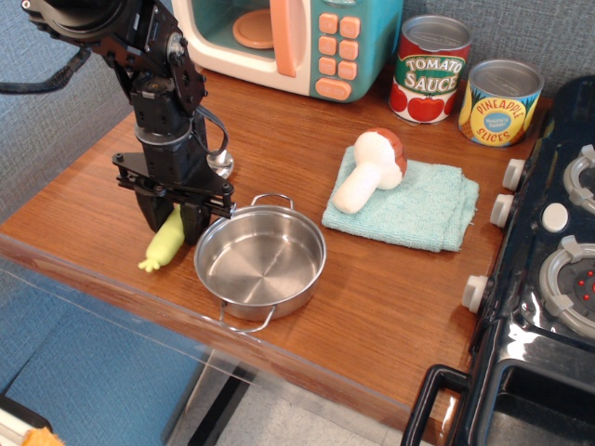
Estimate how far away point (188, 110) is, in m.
0.38
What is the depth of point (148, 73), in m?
0.35
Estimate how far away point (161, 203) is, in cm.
46.7
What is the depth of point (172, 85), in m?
0.38
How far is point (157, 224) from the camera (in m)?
0.47
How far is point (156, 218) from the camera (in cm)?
46.7
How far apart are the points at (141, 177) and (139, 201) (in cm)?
2.0
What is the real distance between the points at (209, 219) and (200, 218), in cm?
3.2
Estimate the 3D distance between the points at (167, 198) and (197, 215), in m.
0.03
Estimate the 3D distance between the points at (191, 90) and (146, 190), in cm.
10.1
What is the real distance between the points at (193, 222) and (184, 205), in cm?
1.6
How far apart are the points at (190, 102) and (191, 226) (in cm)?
10.6
